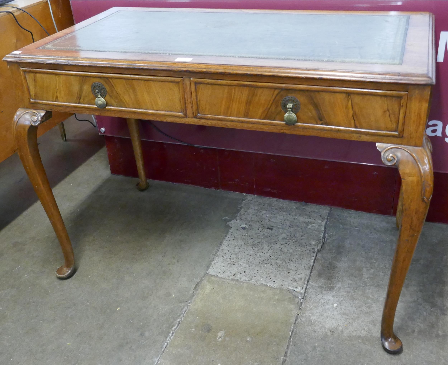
Hey, how wide's the walnut writing table near (245, 92)?
1.13 m

How far away from the viewer does the right drawer near (311, 105) sit?
1.73 m

Can you estimate how long the right drawer near (311, 105) is?
0.54 m

